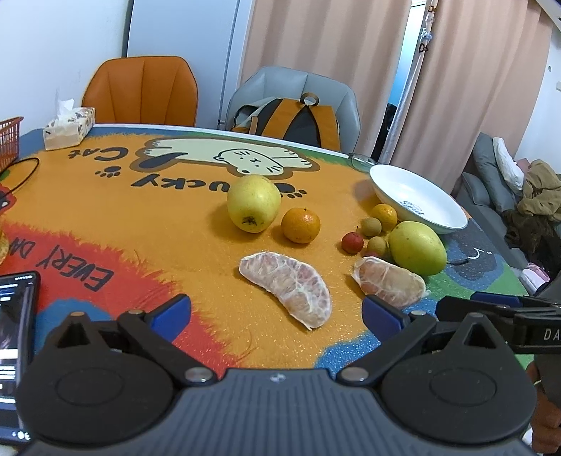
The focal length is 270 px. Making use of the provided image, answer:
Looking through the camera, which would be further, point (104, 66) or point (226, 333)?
point (104, 66)

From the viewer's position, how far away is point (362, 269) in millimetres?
263

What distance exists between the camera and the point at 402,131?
1.59m

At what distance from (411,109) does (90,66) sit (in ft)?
5.91

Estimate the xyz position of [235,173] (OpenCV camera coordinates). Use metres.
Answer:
(-0.071, -0.086, 0.414)

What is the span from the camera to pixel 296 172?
465 mm

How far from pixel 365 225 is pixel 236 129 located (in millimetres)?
623

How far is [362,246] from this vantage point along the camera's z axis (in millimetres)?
307

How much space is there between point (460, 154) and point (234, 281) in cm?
218.6

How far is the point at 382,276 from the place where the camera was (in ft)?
0.82

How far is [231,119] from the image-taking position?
85.3 centimetres

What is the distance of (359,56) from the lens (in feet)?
4.36

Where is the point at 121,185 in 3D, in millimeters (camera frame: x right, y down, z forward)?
(-225, -61, 328)

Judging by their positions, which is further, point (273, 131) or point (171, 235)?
point (273, 131)

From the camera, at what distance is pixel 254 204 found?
269 mm

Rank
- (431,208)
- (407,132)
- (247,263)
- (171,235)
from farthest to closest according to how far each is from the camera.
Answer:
1. (407,132)
2. (431,208)
3. (171,235)
4. (247,263)

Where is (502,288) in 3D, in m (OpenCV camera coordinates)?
(0.372, 0.099, 0.321)

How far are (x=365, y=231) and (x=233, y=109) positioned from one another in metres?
0.72

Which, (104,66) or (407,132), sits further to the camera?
(407,132)

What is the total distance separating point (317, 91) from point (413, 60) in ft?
3.40

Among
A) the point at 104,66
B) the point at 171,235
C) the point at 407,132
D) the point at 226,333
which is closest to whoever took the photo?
the point at 226,333

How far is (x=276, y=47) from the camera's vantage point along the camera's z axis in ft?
4.27

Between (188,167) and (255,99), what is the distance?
59.3cm
